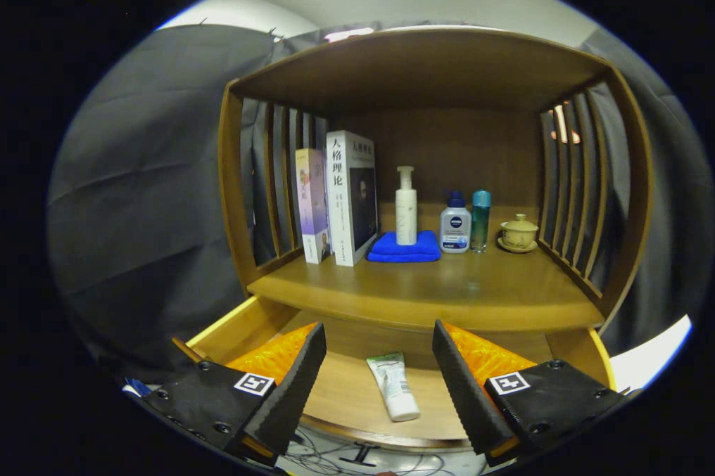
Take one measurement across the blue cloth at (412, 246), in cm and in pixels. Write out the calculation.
True size ≈ 12.2 cm
Endpoints: (372, 247), (438, 246)
Size in the image = √((438 − 372)² + (247 − 246)²) = 66 px
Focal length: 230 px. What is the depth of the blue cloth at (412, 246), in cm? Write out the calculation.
Depth = focal length × true size / size in the image = 230 × 12.2 / 66 = 42.5 cm
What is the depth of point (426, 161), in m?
0.503
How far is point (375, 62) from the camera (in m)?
0.236
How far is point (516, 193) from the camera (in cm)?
46.1
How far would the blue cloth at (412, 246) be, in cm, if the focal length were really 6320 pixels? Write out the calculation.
Depth = focal length × true size / size in the image = 6320 × 12.2 / 66 = 1168.2 cm
